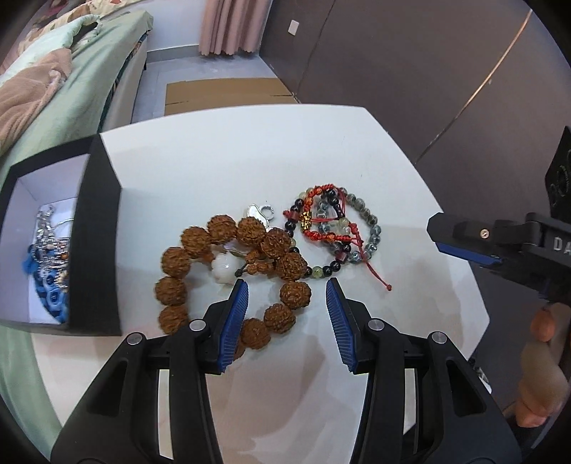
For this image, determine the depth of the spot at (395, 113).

0.583m

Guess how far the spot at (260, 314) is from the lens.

0.132m

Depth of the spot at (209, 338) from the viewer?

0.071m

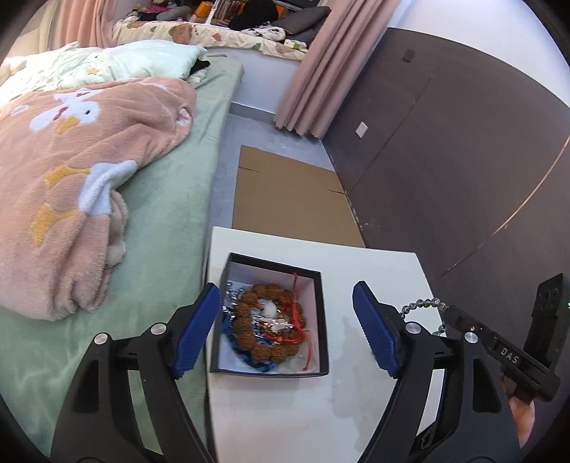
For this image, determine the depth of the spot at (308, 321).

0.225m

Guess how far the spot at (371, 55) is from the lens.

1.179m

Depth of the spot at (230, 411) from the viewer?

0.159m

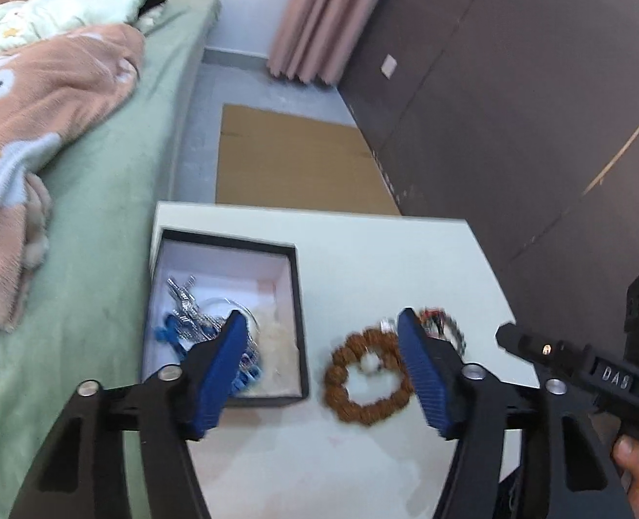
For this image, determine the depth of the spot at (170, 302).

0.224m

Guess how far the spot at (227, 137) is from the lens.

1.047m

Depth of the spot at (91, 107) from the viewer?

0.281m

